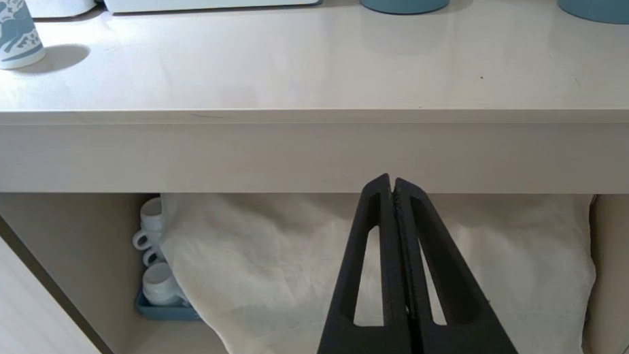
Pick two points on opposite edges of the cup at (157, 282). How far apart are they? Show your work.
Physical size ≈ 7.6 cm
Endpoints: (149, 267), (170, 306)
Apparent size = sqrt((170 - 149)^2 + (306 - 267)^2) = 44 px
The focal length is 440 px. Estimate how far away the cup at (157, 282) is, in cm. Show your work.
Depth = focal length * physical size / apparent size = 440 * 7.6 / 44 = 76.0 cm
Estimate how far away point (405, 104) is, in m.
0.386
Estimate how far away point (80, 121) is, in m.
0.402
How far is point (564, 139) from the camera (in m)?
0.399
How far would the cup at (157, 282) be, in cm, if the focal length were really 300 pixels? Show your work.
Depth = focal length * physical size / apparent size = 300 * 7.6 / 44 = 51.8 cm
